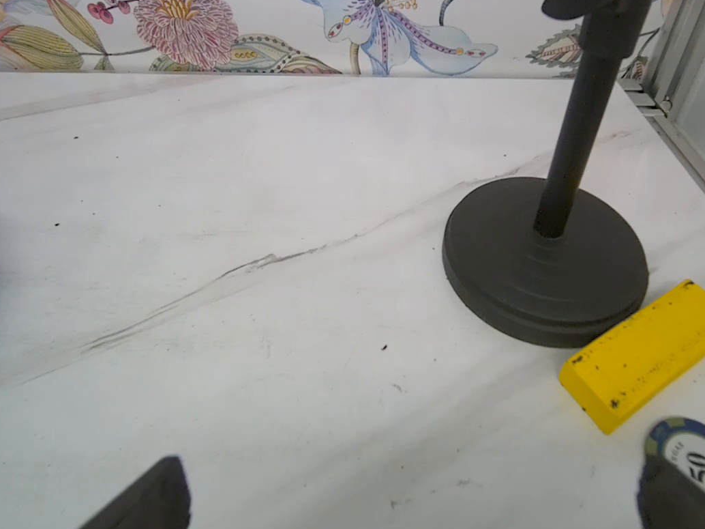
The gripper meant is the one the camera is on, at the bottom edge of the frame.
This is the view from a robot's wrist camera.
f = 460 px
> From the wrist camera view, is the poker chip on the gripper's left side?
nope
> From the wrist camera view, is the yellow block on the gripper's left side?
nope
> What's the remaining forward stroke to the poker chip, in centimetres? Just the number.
7.4
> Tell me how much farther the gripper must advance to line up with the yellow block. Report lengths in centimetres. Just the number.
10.7
